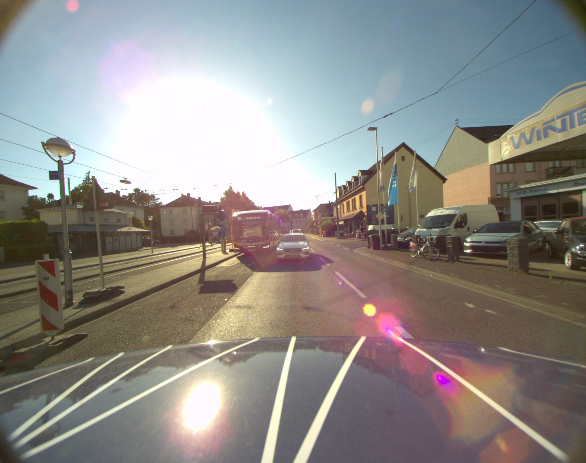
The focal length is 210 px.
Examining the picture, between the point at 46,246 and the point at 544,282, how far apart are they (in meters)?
32.6

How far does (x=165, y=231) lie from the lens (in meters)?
58.9

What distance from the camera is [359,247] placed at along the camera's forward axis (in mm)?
18937

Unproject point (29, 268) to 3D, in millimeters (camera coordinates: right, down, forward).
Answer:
(-18538, 2404, 14384)

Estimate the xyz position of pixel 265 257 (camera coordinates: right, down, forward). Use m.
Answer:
(-1.97, 1.59, 13.96)

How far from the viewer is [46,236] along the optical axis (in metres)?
20.0

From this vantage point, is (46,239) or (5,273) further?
(46,239)

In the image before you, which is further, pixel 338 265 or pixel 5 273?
pixel 5 273

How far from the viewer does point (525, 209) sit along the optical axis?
16.8 metres

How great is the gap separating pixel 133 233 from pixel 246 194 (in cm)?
4109

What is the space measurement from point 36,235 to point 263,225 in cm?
2248

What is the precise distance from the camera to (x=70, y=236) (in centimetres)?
2229

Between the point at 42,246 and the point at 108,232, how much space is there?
7.20 meters

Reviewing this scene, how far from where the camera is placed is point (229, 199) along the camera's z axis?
5528 cm

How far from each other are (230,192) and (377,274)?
54722mm

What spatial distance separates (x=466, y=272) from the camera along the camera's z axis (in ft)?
22.8

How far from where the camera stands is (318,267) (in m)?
9.47

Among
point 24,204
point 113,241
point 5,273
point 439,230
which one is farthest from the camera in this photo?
point 24,204

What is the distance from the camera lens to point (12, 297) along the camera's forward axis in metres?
6.38

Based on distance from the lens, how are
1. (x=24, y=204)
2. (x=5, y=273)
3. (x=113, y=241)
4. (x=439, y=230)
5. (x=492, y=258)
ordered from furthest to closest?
(x=24, y=204), (x=113, y=241), (x=5, y=273), (x=439, y=230), (x=492, y=258)

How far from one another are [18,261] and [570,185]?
4170cm

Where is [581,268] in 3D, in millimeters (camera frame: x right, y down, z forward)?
(7621, 904, 5461)

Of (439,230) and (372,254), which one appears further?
(372,254)
